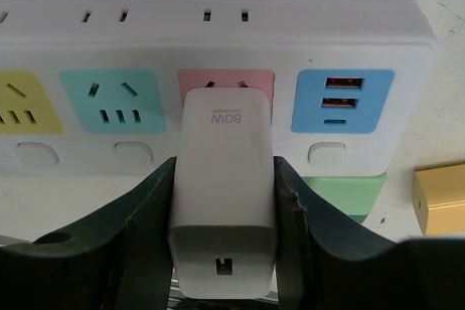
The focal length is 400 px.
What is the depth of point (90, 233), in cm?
7.7
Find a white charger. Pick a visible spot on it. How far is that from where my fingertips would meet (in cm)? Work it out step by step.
Where the fingertips would meet: at (227, 165), depth: about 14.9 cm
White charger: at (221, 234), depth: about 11.2 cm
Forward = object depth - fingertip depth = 11.2 - 14.9 = -3.7 cm
Right of the fingertips: about 0.0 cm
Down from the fingertips: about 1.5 cm
Total distance = sqrt(forward^2 + right^2 + down^2) = sqrt((-3.7)^2 + 0.0^2 + 1.5^2) = 4.0 cm
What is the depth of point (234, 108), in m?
0.134
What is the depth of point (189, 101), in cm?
13.7
